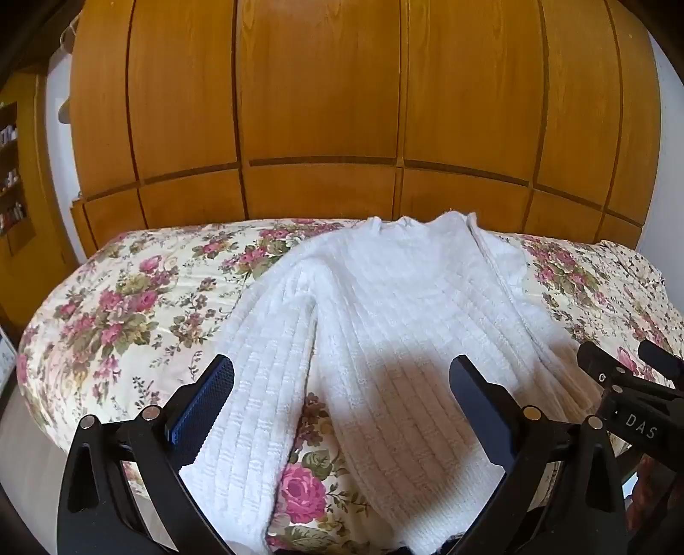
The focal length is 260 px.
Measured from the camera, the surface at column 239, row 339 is 30 cm away.
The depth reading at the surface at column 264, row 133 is 55 cm.
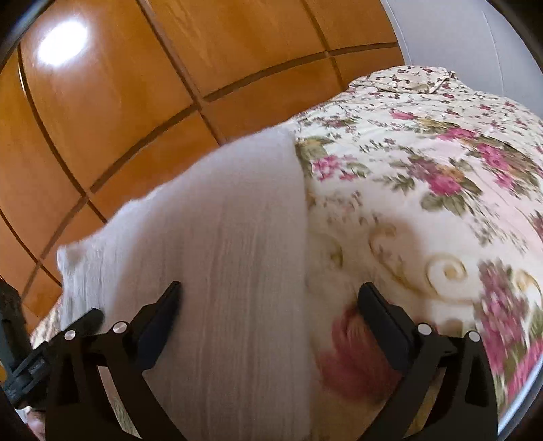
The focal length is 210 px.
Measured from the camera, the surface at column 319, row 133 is 32 cm away.
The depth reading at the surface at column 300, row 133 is 35 cm.
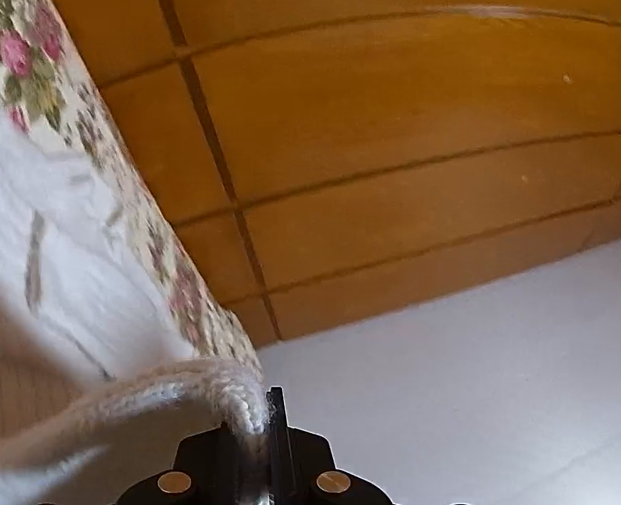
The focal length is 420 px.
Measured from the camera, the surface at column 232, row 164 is 80 cm away.
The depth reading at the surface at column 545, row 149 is 100 cm.
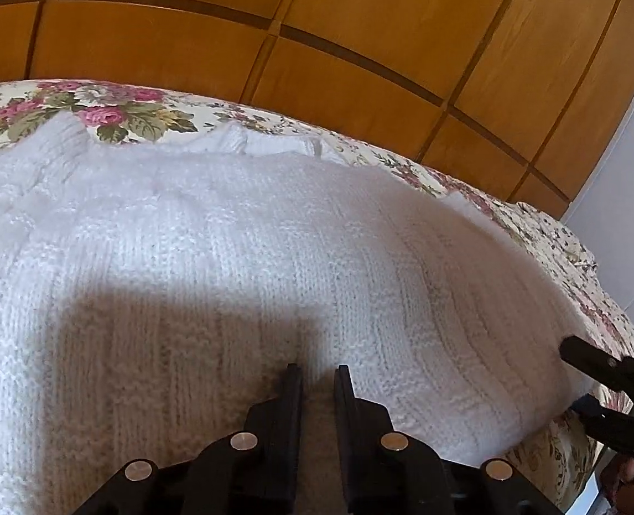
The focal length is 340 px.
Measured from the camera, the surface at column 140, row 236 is 11 cm away.
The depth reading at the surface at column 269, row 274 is 12 cm.
